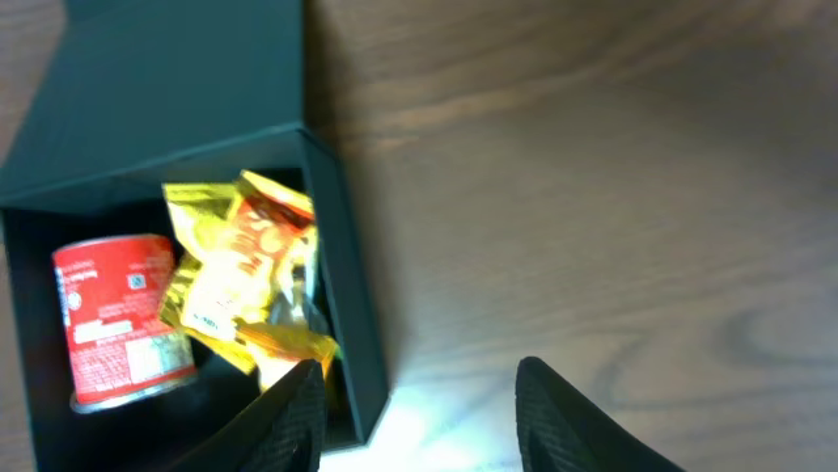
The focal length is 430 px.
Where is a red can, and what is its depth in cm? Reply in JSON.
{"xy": [132, 362], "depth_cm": 25.3}
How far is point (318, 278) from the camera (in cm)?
28.7
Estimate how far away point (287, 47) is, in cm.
26.8
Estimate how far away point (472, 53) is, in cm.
31.2
